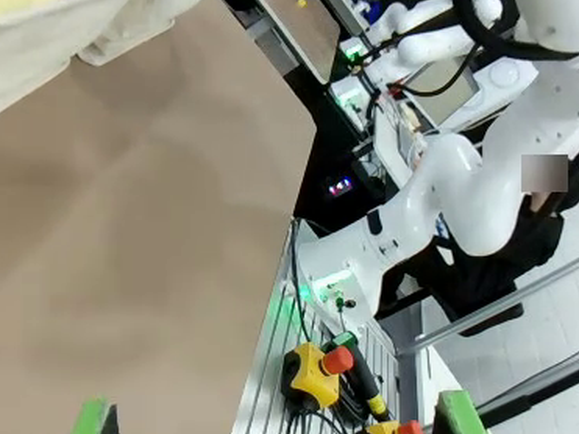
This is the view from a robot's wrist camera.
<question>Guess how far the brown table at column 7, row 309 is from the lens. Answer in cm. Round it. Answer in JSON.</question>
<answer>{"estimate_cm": 33}</answer>
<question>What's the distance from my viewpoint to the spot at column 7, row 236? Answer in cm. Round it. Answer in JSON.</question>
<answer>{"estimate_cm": 36}</answer>
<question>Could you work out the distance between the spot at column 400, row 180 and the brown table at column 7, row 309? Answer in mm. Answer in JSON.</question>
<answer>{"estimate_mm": 2050}</answer>
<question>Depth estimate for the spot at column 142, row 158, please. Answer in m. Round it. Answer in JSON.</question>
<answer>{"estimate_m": 0.56}</answer>
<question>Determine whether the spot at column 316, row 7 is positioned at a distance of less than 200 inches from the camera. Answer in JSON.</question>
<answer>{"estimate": true}</answer>
